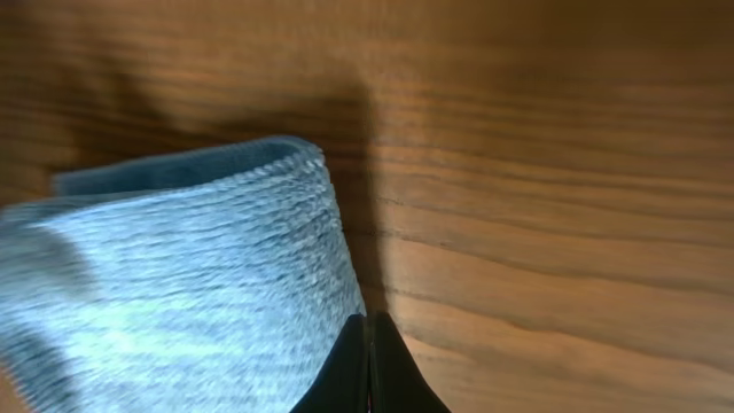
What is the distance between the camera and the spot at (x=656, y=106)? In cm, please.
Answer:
Looks like 12.4 centimeters.
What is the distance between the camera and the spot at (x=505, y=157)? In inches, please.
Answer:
5.4 inches, roughly.
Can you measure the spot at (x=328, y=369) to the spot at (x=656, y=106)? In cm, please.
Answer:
Straight line: 13.5 centimeters.
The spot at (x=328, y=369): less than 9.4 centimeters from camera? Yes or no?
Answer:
Yes.
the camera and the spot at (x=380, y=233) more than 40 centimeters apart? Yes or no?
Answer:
No.
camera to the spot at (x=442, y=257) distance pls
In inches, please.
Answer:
I'd estimate 5.9 inches.
